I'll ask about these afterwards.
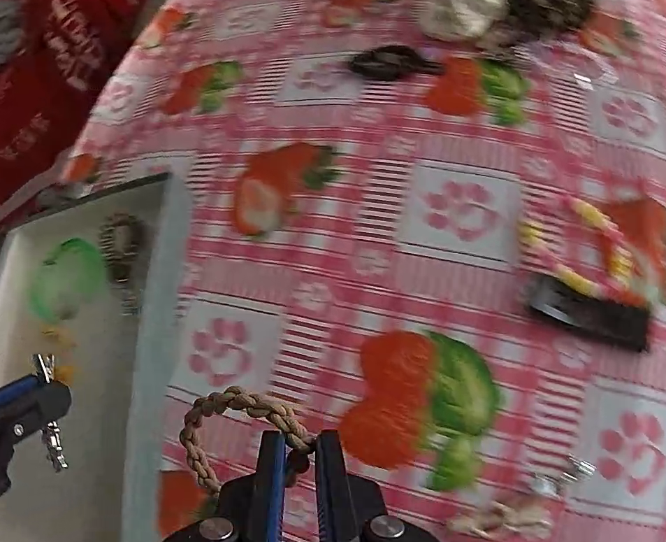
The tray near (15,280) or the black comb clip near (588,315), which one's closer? The black comb clip
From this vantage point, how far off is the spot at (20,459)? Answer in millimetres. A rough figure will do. Roughly 261 mm
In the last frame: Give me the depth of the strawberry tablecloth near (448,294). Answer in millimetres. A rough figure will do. Roughly 243 mm
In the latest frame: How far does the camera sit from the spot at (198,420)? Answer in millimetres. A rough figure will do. Roughly 132 mm
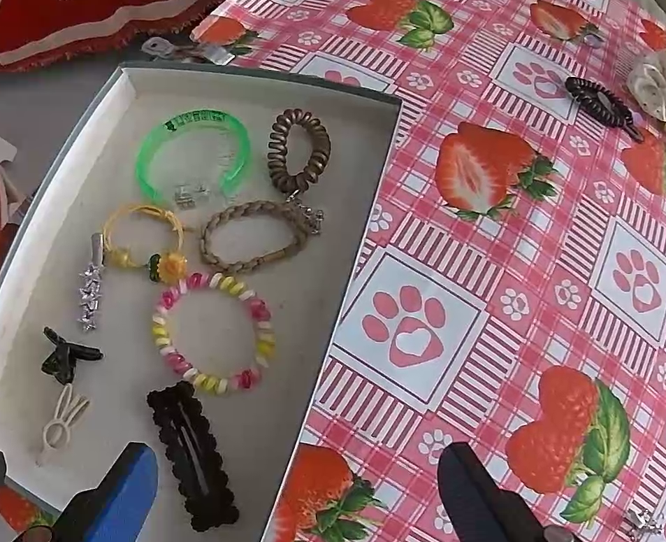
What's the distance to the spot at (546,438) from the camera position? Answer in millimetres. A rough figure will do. Roughly 213 mm
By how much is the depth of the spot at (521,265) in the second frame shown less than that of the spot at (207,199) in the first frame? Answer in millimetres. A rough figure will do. 73 mm
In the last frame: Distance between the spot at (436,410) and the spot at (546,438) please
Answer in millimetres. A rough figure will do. Roughly 71 mm
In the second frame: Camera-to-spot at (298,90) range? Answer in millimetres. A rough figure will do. Roughly 266 mm
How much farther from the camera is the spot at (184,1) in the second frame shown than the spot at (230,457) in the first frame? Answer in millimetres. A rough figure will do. 622 mm
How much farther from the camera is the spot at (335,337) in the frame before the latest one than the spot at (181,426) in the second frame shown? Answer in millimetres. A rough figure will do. 41 mm
